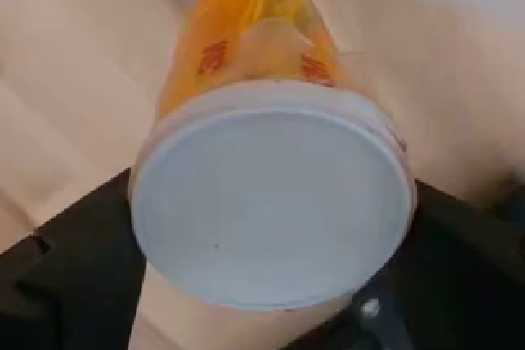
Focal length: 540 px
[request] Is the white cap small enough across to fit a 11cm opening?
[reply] yes
